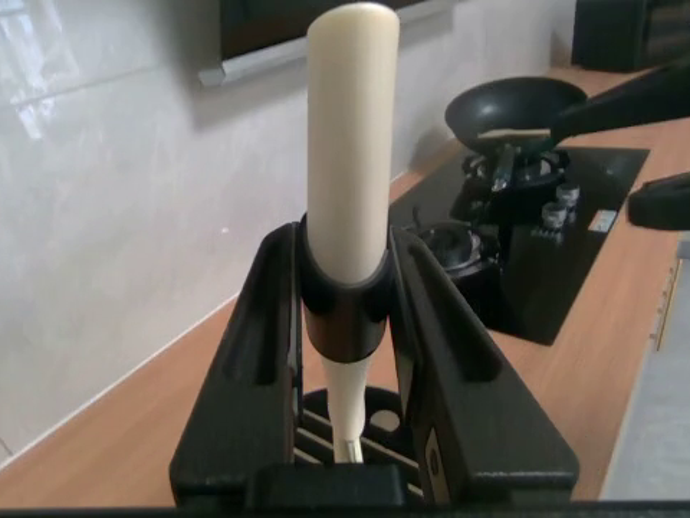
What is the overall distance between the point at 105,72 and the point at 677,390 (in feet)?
5.54

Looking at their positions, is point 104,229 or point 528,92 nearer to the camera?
point 104,229

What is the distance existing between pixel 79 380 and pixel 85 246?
0.19 metres

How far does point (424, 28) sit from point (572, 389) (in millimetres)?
866

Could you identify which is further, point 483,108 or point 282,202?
point 483,108

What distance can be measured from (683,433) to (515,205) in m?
0.93

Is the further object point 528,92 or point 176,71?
point 528,92

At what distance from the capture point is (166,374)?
0.65 meters

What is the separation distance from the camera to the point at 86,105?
1.824ft

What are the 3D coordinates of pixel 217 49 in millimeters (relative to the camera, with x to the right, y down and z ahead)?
(-194, -317, 698)

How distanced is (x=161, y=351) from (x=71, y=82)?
0.40 meters

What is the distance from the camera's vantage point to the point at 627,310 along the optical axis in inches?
25.60

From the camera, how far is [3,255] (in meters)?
0.51

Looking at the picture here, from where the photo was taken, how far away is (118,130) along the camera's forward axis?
59.4 centimetres

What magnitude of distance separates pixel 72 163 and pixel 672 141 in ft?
3.78

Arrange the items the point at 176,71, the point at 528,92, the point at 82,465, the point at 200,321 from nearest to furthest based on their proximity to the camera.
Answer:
the point at 82,465 → the point at 176,71 → the point at 200,321 → the point at 528,92

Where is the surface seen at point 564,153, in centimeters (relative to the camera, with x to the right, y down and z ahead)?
(44.9, -21.7, 100.2)

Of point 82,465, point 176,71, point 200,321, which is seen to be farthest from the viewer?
point 200,321

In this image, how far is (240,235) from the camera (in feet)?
2.68

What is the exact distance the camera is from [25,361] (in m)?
0.55

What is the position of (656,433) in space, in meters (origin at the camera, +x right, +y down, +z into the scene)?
(0.853, 0.482, 1.340)

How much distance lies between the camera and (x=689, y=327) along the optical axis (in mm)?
1678

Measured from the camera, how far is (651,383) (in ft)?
4.85
